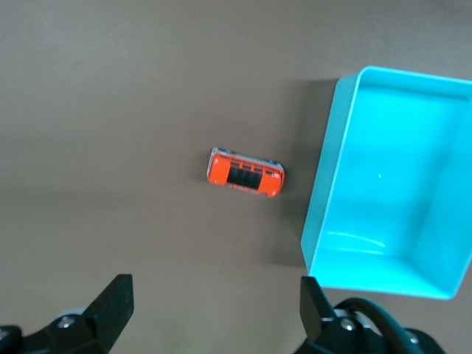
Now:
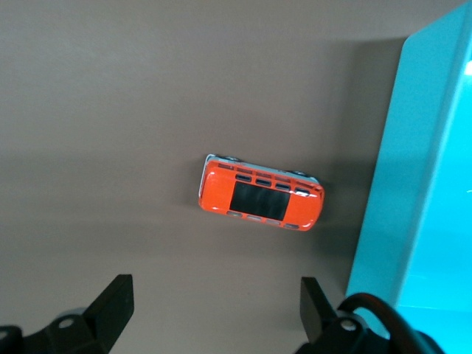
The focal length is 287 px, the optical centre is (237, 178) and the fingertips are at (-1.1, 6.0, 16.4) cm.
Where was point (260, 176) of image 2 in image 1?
[245, 163]
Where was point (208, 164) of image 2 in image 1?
[214, 155]
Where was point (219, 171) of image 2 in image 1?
[220, 159]
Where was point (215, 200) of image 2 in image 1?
[218, 177]
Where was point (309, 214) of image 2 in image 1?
[274, 187]
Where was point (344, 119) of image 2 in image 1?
[299, 128]
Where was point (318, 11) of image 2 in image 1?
[284, 61]
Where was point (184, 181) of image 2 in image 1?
[197, 164]
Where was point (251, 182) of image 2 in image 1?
[239, 167]
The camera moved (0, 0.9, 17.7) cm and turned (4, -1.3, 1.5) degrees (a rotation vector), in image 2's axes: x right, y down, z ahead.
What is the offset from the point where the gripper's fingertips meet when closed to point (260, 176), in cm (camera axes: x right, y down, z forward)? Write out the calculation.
In image 1: (245, 163)
Lens distortion: small
With the camera's turn undone = (245, 163) rotated by (-4, 1.3, -1.5) degrees = (251, 183)
Parallax in x = 251 - 260 = -9 px, too small to triangulate
Estimated depth ≈ 25.6 cm
Right of the camera = (x - centre x) · depth / focal length = (260 - 237) · 25.6 / 287 = 2.1 cm
Down from the camera = (y - centre y) · depth / focal length = (176 - 178) · 25.6 / 287 = -0.2 cm
From the fingertips = (right, down, depth) - fingertips = (2.1, -0.2, 25.6) - (-1.1, 6.0, 16.4) = (3.2, -6.2, 9.2) cm
Would the fingertips close on that exact spot? no
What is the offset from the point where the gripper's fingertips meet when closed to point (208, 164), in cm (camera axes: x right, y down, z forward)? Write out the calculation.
In image 1: (214, 155)
Lens distortion: small
With the camera's turn undone = (214, 155) rotated by (-4, 1.3, -1.5) degrees = (220, 176)
Parallax in x = 220 - 208 = 12 px
Pixels from centre = 220 - 237 = -17 px
Depth = (focal length · move right - pixels from centre · move ahead) / parallax = (287 · 0 - (-17) · 17.7) / 12 = (0 - (-300.9)) / 12 = 300.9 / 12 = 25.1 cm
Right of the camera = (x - centre x) · depth / focal length = (208 - 237) · 25.1 / 287 = -2.5 cm
Down from the camera = (y - centre y) · depth / focal length = (164 - 178) · 25.1 / 287 = -1.2 cm
From the fingertips = (right, down, depth) - fingertips = (-2.5, -1.2, 25.1) - (-1.1, 6.0, 16.4) = (-1.4, -7.2, 8.7) cm
Would the fingertips close on that exact spot? no
